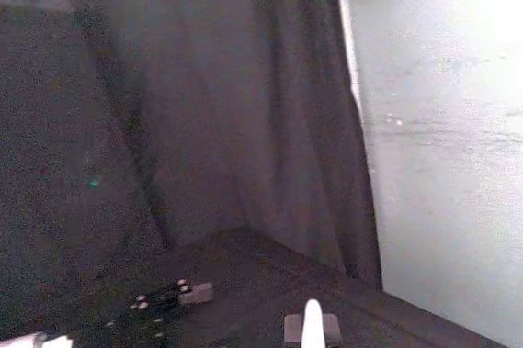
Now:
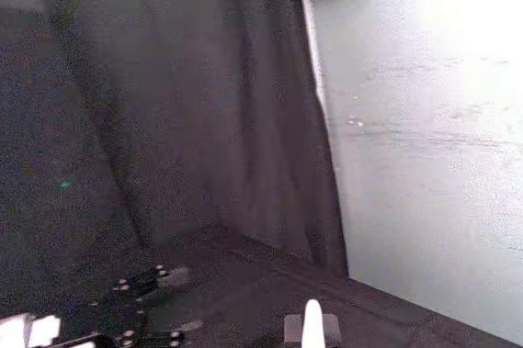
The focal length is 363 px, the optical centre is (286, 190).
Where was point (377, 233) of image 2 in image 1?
[415, 241]
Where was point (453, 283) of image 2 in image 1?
[502, 299]
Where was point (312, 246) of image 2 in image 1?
[344, 252]
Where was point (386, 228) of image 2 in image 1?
[426, 235]
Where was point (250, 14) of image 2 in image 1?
[281, 7]
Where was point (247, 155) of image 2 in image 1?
[277, 156]
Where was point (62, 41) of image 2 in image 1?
[90, 39]
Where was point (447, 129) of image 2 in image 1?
[498, 128]
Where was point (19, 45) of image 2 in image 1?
[48, 44]
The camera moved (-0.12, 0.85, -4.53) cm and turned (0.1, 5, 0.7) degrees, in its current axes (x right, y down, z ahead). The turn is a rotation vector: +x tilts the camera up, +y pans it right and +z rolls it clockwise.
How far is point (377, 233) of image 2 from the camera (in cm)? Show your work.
Match in image 1: (415, 241)
Lens distortion: small
With the camera's turn undone = (415, 241) rotated by (-0.1, -5, -0.7) degrees = (381, 239)
Disparity in y = 239 - 233 = 6 px, too small to triangulate
Estimated depth ≈ 89.4 cm
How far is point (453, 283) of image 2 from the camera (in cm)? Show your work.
Match in image 1: (502, 299)
Lens distortion: small
With the camera's turn undone = (502, 299) rotated by (-0.1, -5, -0.7) degrees = (462, 292)
Disparity in x = 462 - 453 = 9 px, too small to triangulate
Estimated depth ≈ 77.5 cm
